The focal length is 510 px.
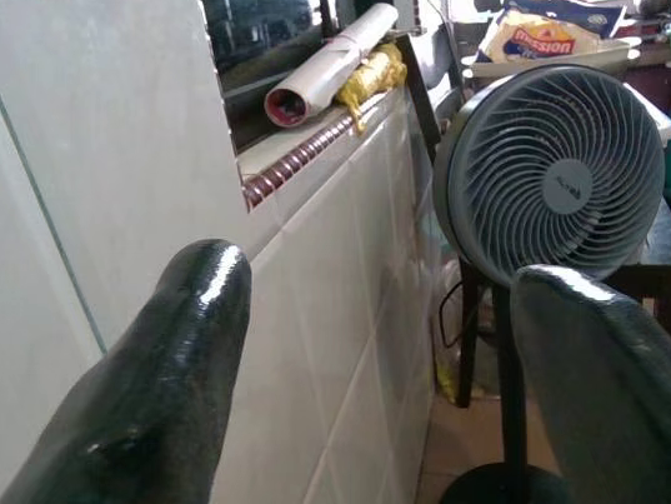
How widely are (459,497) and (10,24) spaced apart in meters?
0.967

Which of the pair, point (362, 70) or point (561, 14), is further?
point (561, 14)

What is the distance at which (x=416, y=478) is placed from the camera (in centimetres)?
95.5

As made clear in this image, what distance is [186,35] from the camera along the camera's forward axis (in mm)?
292

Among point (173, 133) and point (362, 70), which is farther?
point (362, 70)

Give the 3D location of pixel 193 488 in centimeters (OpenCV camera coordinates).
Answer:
(-1.8, 3.1, 6.7)

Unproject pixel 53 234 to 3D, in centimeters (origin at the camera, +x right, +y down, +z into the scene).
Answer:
(-11.5, -0.7, 21.0)

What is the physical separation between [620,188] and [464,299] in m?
0.497

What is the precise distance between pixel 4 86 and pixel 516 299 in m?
0.197

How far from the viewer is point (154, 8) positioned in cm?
26.6

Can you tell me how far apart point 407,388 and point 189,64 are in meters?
0.711

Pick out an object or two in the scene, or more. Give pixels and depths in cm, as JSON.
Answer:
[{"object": "grey standing fan", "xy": [549, 179], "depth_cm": 52.9}]

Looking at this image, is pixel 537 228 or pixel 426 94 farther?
pixel 426 94

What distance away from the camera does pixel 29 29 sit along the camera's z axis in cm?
20.0

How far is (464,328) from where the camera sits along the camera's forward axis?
1.037 meters

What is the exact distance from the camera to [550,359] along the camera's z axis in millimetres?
88

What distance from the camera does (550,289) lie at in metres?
0.087

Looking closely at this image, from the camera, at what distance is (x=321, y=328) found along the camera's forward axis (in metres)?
0.492
